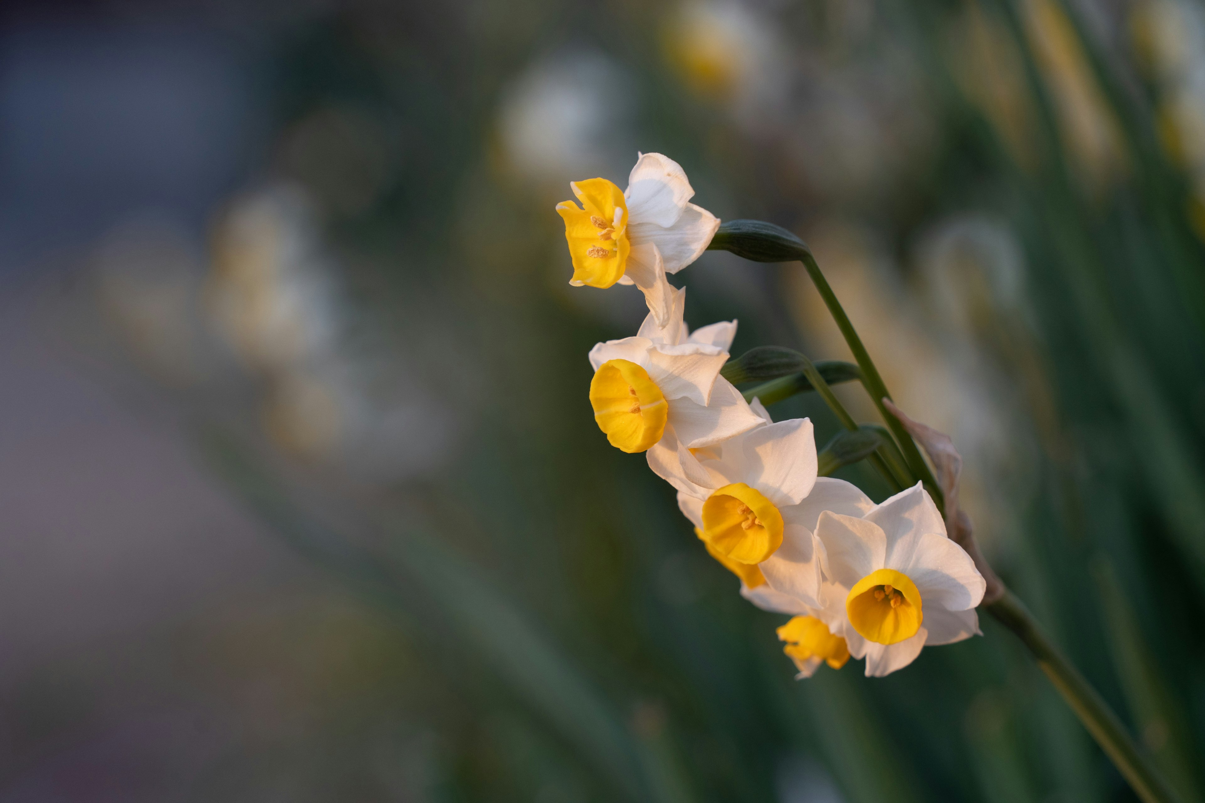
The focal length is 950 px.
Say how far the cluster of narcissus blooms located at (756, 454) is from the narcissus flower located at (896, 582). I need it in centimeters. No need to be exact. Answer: That's roughly 3 cm.
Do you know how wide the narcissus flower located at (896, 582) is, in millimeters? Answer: About 28 mm across.
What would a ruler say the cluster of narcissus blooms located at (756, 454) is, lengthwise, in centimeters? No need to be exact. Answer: I'd put the cluster of narcissus blooms located at (756, 454) at 10 cm.
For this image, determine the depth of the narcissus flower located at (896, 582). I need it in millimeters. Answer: Depth: 163 mm.
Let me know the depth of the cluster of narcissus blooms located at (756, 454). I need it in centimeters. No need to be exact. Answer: Close to 17 cm.
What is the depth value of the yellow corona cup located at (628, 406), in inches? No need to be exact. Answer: Maybe 7 in.
